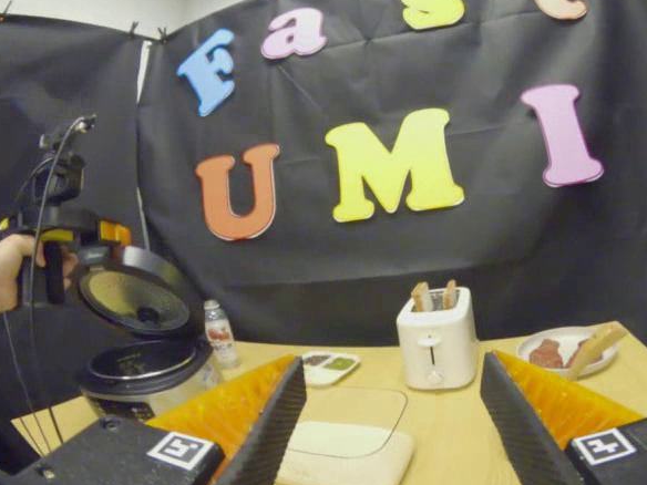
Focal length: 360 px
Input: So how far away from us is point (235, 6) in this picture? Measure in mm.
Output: 1075 mm
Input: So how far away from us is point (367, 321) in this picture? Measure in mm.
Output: 933 mm
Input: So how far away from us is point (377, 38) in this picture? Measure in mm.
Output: 903 mm
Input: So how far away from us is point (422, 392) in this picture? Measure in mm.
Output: 562 mm
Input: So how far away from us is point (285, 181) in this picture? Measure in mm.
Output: 1003 mm
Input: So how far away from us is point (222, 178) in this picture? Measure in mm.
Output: 1063 mm
